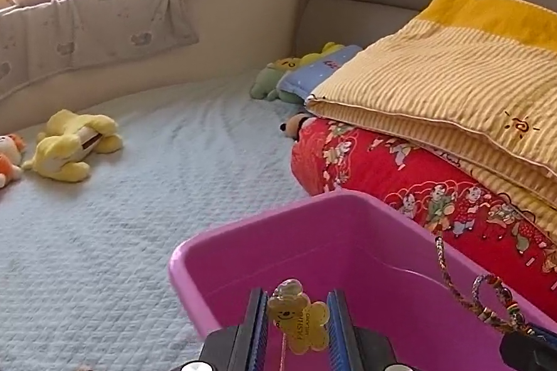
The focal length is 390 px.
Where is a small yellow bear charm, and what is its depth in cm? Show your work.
Pixel: (302, 320)
Endpoints: (281, 283), (321, 349)
Apparent span = sqrt((321 - 281)**2 + (349 - 283)**2) = 77 px
Physical span ~ 2.4 cm
Distance from the camera = focal length * physical span / apparent span = 390 * 2.4 / 77 = 12.2 cm
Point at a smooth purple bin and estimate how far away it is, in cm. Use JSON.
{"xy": [347, 240], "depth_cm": 47.7}
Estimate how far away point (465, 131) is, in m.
0.433
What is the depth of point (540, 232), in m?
0.374
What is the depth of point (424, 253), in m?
0.399
